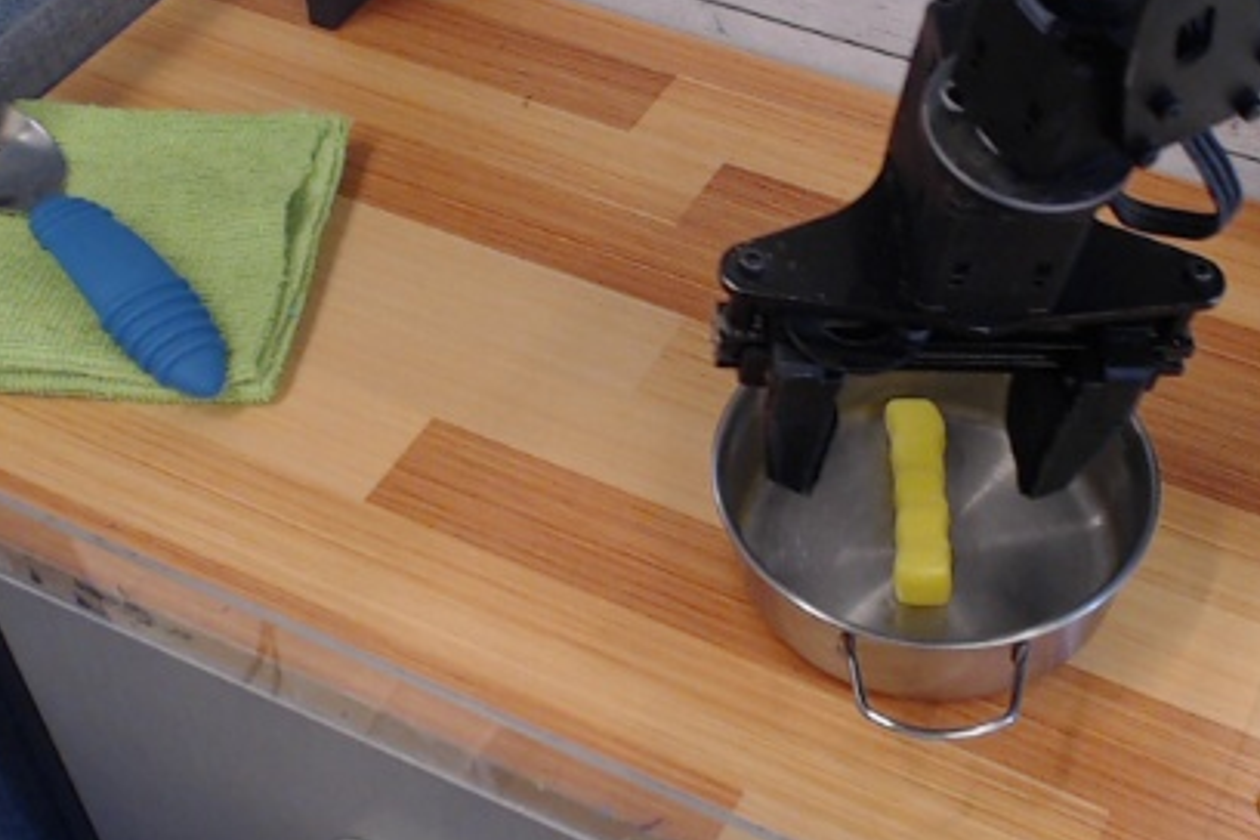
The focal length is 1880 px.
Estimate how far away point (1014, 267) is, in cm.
35.5
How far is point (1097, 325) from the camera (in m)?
0.391
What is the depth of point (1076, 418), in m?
0.395
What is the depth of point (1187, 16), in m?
0.290
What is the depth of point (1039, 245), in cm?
35.0
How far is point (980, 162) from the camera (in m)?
0.329
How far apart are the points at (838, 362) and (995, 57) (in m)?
0.081
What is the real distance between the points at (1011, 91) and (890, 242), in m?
0.060
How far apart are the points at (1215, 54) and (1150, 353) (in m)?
0.093
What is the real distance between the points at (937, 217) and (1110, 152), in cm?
3.5
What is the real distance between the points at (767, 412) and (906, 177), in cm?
5.6
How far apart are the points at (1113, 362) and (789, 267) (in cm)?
7.1
